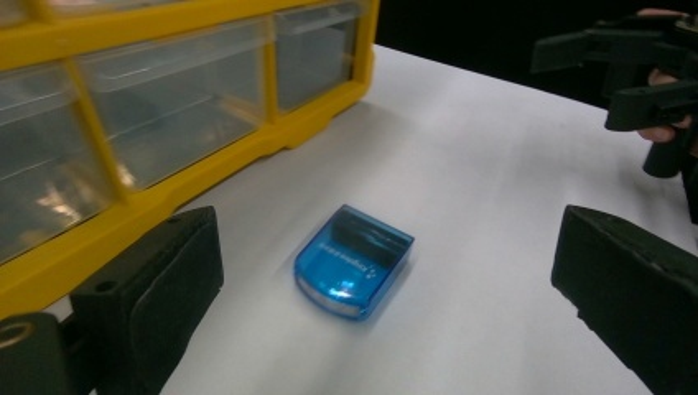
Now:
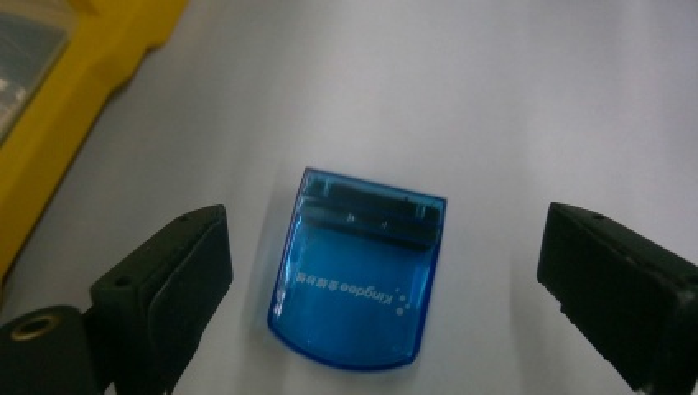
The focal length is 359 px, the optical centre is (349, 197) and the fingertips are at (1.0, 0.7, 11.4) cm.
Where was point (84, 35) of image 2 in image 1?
[264, 129]
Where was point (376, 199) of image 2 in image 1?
[374, 227]
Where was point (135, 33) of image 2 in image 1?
[286, 135]
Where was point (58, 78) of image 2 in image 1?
[241, 142]
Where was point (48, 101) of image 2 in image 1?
[231, 150]
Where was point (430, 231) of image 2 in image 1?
[399, 249]
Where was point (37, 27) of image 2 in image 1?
[247, 120]
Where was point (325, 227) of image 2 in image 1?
[342, 230]
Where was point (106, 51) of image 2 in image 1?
[269, 137]
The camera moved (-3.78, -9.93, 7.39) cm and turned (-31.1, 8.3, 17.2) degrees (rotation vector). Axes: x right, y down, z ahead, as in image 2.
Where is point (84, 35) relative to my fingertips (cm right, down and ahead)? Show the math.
In image 1: (264, 129)
Lens distortion: small
Without the rotation = (264, 129) rotated by (31.1, -8.3, -17.2) degrees = (112, -79)
Parallax in y = -79 - 35 = -114 px
Pixels from centre = -79 - 197 = -276 px
Depth = (focal length * move down - pixels from centre * move ahead) / parallax = (359 * (-9.93) - (-276) * 7.39) / (-114) = (-3564.87 - (-2039.64)) / (-114) = -1525.23 / (-114) = 13.4 cm
Right of the camera = (x - centre x) * depth / focal length = (84 - 349) * 13.4 / 359 = -9.9 cm
Down from the camera = (y - centre y) * depth / focal length = (35 - 197) * 13.4 / 359 = -6.0 cm
Offset = (right, down, depth) - fingertips = (-9.9, -6.0, 13.4) - (1.0, 0.7, 11.4) = (-10.9, -6.7, 2.0) cm
Is that point where the fingertips would close? no
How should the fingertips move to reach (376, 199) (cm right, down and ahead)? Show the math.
In image 1: (374, 227)
Lens distortion: small
Without the rotation = (374, 227) rotated by (31.1, -8.3, -17.2) degrees = (298, 21)
Parallax in y = 21 - 199 = -178 px
Pixels from centre = 21 - 197 = -176 px
Depth = (focal length * move down - pixels from centre * move ahead) / parallax = (359 * (-9.93) - (-176) * 7.39) / (-178) = (-3564.87 - (-1300.64)) / (-178) = -2264.23 / (-178) = 12.7 cm
Right of the camera = (x - centre x) * depth / focal length = (376 - 349) * 12.7 / 359 = 1.0 cm
Down from the camera = (y - centre y) * depth / focal length = (199 - 197) * 12.7 / 359 = 0.1 cm
Offset = (right, down, depth) - fingertips = (1.0, 0.1, 12.7) - (1.0, 0.7, 11.4) = (0.0, -0.6, 1.3) cm
Is that point where the fingertips would close? maybe
